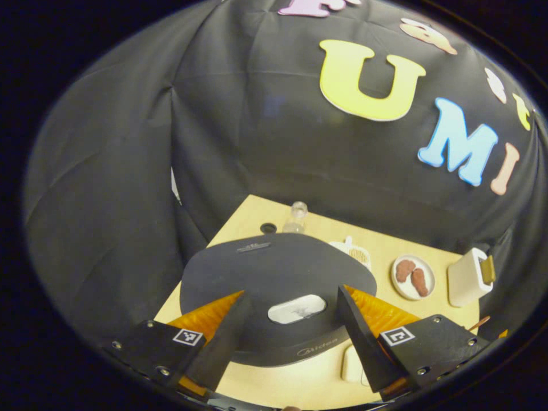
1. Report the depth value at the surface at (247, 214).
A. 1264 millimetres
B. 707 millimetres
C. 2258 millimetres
B.
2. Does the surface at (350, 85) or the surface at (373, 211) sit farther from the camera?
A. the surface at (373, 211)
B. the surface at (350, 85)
A.
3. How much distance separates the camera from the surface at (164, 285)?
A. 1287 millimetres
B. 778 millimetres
B.
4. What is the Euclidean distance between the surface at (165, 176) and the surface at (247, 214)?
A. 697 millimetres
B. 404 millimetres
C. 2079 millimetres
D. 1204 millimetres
B.
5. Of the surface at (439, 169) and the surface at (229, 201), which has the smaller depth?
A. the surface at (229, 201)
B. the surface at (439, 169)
B.
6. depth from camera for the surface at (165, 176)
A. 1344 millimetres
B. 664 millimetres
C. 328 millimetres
B.
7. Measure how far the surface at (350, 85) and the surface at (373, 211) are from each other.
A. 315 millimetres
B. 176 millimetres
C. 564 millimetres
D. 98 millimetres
C.
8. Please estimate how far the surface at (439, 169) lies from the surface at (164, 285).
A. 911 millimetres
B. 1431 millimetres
B.
